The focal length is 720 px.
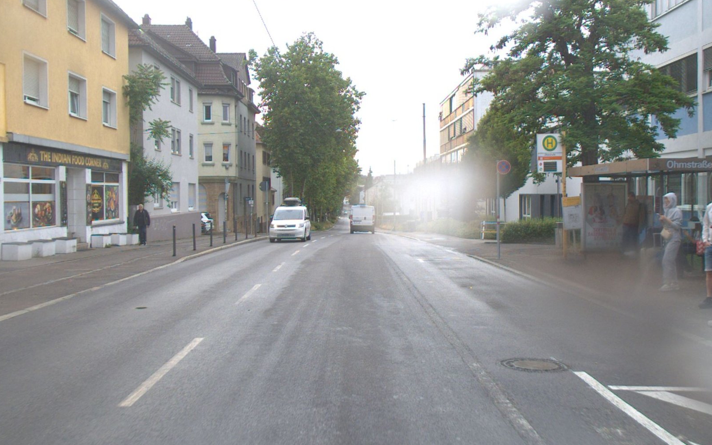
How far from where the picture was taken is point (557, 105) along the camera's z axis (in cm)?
2110

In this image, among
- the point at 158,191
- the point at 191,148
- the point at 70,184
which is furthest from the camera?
the point at 191,148

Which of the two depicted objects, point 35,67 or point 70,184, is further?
point 70,184

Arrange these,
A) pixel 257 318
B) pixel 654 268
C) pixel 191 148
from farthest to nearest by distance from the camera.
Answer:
1. pixel 191 148
2. pixel 654 268
3. pixel 257 318

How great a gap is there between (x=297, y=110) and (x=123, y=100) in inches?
1097

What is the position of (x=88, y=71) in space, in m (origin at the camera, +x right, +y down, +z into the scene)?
(-10.05, -5.45, 27.20)

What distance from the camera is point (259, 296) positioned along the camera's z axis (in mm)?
13063

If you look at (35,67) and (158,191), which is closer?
(35,67)

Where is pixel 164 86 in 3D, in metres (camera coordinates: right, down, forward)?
(-8.93, -6.07, 33.53)

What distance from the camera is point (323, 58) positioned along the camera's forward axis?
204 feet

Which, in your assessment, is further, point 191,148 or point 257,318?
point 191,148

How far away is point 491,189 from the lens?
42.6m

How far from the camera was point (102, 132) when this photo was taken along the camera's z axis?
93.9 feet

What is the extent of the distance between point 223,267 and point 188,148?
2640 cm

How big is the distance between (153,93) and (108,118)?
3.50m

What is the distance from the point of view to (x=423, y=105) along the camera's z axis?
175ft

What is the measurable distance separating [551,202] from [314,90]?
72.6 feet

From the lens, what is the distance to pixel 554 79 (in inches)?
806

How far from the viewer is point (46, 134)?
23324 mm

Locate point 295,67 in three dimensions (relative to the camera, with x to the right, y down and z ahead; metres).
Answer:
(-5.24, -12.88, 62.32)

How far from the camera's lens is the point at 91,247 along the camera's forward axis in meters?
27.7

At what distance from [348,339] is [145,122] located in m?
28.9

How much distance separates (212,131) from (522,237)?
3416 cm
